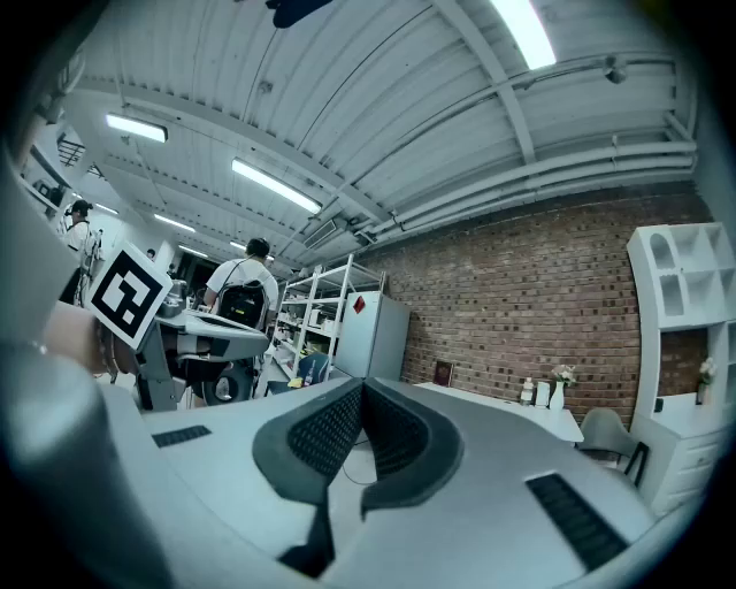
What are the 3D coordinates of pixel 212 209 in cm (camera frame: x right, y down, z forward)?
(-349.7, -189.6, 300.4)

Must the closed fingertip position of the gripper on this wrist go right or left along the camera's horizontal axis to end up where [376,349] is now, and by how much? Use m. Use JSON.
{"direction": "right", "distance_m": 0.116}

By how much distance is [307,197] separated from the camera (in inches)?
78.80

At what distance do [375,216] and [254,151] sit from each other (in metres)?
1.93

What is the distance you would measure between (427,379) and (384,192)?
2.38 m

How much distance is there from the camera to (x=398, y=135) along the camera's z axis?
1.40 m

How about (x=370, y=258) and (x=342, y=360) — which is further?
(x=370, y=258)

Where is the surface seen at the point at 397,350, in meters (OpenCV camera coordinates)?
(0.348, 0.624, 1.817)

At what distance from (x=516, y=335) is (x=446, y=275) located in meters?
0.94

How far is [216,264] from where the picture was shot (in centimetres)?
468.8

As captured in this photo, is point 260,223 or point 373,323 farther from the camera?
point 260,223

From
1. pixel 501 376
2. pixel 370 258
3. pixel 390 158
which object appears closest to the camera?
pixel 501 376

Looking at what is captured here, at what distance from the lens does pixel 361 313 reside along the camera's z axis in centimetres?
176.6

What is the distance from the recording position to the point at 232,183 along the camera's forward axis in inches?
89.77

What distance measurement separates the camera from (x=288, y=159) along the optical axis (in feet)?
5.29

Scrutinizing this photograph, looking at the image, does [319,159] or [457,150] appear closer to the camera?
[457,150]

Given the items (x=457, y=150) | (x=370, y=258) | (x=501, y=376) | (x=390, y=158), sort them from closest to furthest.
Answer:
(x=501, y=376)
(x=457, y=150)
(x=390, y=158)
(x=370, y=258)

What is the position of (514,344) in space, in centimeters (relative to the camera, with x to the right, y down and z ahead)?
(123.7, 42.9, 115.2)

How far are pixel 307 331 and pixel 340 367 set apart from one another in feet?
3.95

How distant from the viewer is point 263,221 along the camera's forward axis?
10.436 ft

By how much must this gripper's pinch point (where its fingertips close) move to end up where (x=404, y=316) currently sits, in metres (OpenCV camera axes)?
(0.443, 0.218, 1.801)

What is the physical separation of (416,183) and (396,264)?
1.13m

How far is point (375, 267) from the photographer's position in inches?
112.36

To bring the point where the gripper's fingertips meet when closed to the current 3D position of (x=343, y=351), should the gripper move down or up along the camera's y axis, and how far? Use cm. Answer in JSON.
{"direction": "down", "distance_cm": 58.0}

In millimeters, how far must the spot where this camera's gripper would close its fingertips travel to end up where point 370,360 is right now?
1561

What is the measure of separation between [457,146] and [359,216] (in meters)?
1.80

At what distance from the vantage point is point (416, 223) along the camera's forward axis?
2.07 metres
